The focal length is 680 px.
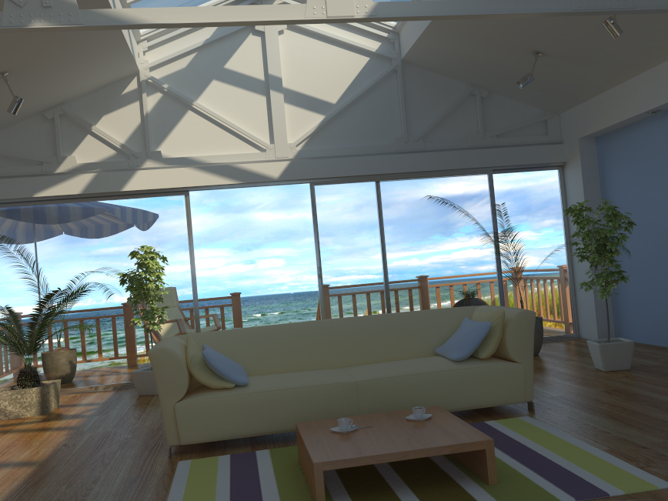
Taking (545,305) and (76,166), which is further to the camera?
(545,305)

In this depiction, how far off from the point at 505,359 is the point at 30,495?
2.94 meters

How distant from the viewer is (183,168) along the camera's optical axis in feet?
23.2

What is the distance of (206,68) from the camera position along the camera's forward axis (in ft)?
23.8

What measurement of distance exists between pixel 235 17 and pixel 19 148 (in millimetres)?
4540

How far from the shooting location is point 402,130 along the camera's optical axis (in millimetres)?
7495

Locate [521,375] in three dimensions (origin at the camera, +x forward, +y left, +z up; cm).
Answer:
(429, -118, -79)

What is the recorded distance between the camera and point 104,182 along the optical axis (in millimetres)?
6941

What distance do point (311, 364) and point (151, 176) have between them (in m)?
3.25

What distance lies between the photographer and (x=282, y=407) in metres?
4.05

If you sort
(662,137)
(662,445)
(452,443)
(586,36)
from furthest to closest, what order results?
1. (662,137)
2. (586,36)
3. (662,445)
4. (452,443)

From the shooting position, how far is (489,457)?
298 cm

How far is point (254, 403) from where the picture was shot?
4.04 metres

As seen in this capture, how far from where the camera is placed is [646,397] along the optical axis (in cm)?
445

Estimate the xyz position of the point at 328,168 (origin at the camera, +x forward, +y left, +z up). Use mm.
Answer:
(7291, 53, 879)

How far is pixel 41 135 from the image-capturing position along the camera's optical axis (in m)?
6.97

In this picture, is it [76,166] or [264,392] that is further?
[76,166]

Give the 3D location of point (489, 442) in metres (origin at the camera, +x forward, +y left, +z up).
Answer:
(2.98, -0.68, -0.84)

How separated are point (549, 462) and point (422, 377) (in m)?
1.11

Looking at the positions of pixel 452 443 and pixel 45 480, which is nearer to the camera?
pixel 452 443

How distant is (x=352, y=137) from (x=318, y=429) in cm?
452

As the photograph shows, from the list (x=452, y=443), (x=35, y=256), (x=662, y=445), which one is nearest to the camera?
(x=452, y=443)

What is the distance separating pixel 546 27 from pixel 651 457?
396cm
